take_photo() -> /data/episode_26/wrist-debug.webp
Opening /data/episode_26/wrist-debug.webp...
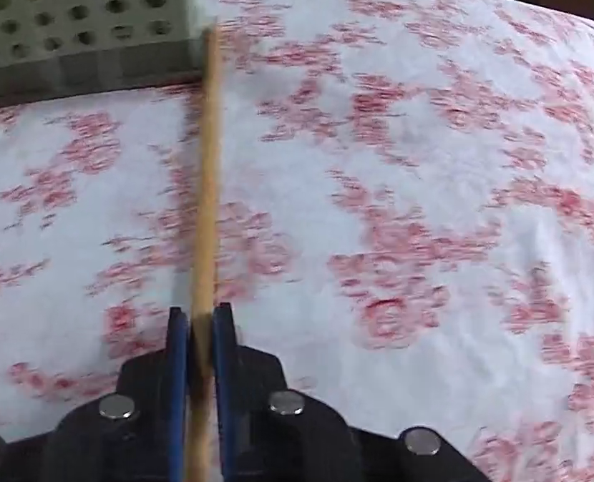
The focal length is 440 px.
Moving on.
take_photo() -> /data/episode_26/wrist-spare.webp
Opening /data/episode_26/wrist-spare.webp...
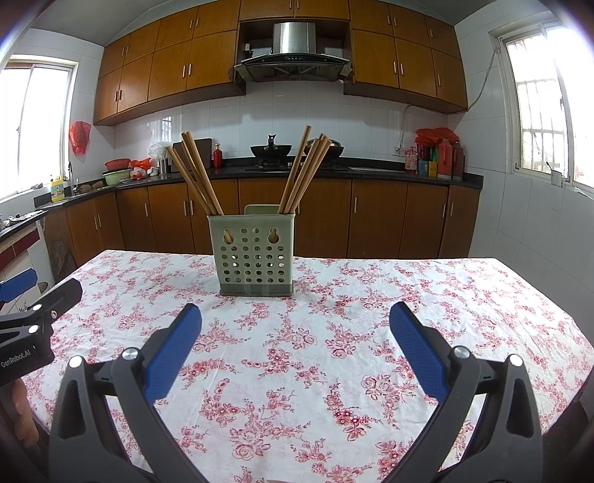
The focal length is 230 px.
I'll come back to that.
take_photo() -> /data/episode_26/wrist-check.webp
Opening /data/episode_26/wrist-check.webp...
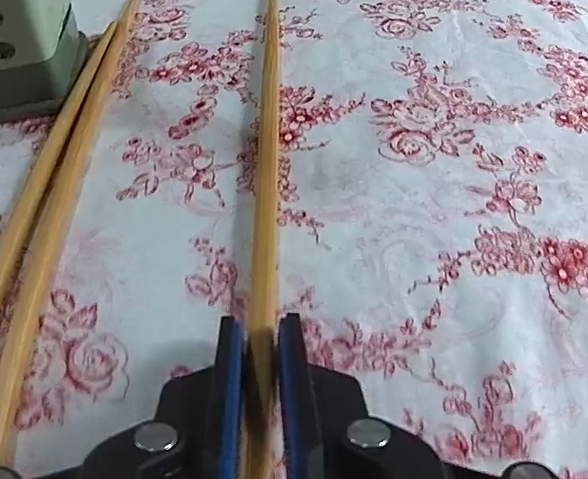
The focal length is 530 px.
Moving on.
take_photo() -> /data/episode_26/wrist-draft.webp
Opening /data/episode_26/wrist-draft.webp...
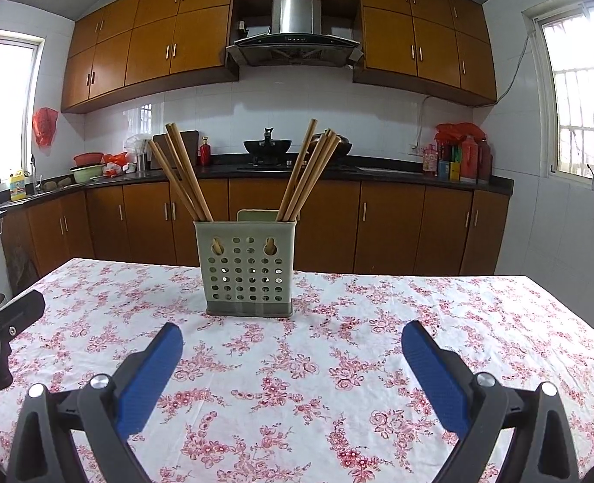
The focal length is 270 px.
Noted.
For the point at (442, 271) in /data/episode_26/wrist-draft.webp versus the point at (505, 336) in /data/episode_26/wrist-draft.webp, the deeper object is the point at (442, 271) in /data/episode_26/wrist-draft.webp.
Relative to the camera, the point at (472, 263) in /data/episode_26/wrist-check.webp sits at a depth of 5.6 inches.
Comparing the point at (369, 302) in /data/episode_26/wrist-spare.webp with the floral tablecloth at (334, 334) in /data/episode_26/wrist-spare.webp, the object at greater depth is the point at (369, 302) in /data/episode_26/wrist-spare.webp.
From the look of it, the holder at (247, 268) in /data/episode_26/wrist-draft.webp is 13.2 inches from the camera.
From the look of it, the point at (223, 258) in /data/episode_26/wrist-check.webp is 5.6 inches from the camera.
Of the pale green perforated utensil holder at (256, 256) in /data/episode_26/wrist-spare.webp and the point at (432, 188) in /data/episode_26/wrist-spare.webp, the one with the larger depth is the point at (432, 188) in /data/episode_26/wrist-spare.webp.
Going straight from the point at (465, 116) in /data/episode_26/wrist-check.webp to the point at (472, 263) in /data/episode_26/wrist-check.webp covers 2.6 inches.
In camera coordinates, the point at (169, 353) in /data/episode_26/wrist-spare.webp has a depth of 2.8 inches.
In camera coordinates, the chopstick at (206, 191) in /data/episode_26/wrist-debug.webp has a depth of 5.9 inches.
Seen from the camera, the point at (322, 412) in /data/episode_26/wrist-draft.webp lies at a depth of 8.2 inches.
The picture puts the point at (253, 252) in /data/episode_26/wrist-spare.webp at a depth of 13.2 inches.
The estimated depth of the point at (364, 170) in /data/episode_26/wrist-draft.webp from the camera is 61.7 inches.
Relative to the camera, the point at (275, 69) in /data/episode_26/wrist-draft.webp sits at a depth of 66.1 inches.
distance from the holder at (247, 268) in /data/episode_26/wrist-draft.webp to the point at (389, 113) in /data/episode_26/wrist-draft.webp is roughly 75.0 inches
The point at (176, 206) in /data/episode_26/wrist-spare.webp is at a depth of 56.7 inches.
